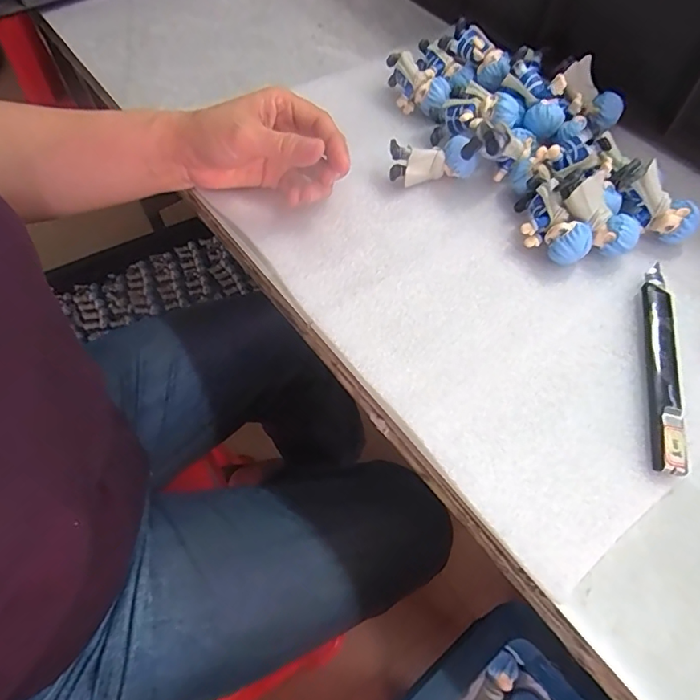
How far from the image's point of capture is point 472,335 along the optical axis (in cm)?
30.5

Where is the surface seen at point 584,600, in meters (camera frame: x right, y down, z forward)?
(0.110, 0.118, 0.238)

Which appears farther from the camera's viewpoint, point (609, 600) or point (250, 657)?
point (250, 657)

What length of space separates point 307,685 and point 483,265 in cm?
83.1

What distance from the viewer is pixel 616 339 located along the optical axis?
30.5 cm

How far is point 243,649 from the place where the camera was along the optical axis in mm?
390

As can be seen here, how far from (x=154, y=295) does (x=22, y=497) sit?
1062 millimetres

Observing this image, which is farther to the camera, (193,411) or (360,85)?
(193,411)

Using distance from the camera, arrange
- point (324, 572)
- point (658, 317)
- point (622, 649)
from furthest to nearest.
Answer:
point (324, 572)
point (658, 317)
point (622, 649)

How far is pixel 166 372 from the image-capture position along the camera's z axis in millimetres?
518

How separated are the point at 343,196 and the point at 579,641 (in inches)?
11.83

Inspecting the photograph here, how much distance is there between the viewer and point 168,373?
0.519 metres

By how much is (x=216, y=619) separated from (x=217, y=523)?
0.250 ft

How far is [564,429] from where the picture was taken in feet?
0.900

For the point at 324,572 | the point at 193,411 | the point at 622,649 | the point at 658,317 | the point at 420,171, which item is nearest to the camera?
the point at 622,649

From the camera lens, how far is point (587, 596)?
239 mm

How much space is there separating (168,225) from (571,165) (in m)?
1.212

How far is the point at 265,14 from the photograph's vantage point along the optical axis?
523 mm

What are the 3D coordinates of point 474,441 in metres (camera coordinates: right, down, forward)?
(0.066, 0.049, 0.269)

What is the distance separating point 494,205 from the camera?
1.197 ft

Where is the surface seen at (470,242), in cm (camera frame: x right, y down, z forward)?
(8.2, -7.3, 34.5)

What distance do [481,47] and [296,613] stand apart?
0.463 meters
